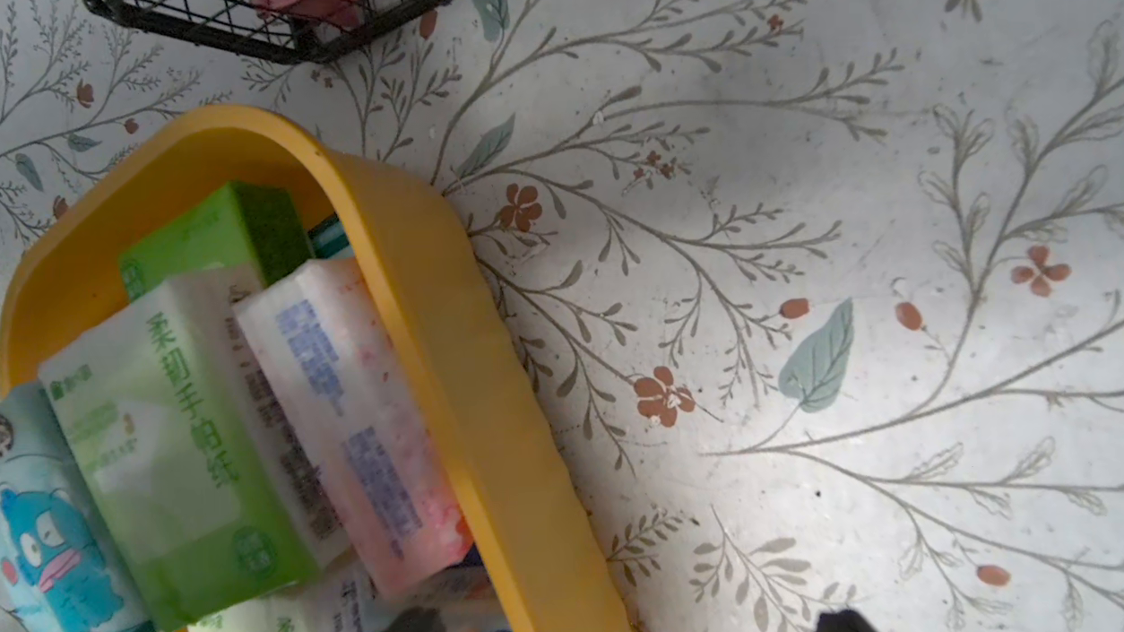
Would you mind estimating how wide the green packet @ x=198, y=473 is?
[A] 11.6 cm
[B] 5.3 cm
B
